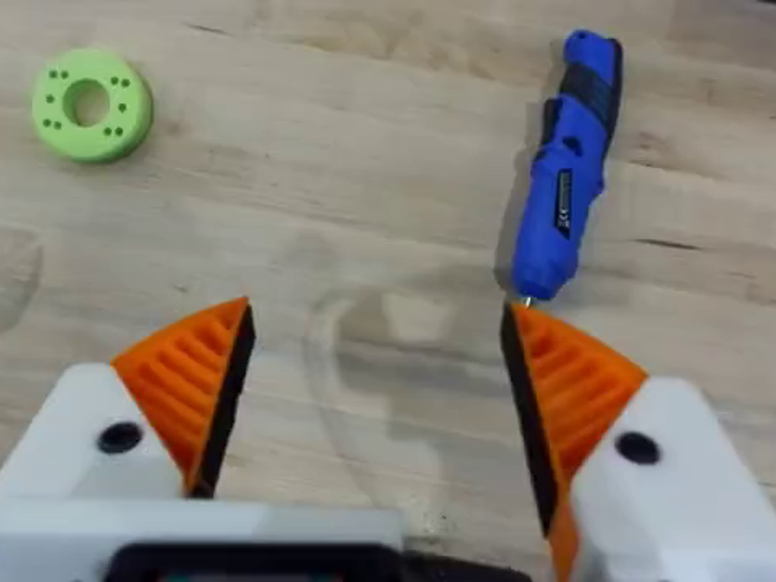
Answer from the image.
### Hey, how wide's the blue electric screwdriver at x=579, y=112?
About 5.1 centimeters

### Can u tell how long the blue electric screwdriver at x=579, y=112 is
About 20.1 centimeters

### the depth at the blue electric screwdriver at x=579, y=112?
About 43.5 centimeters

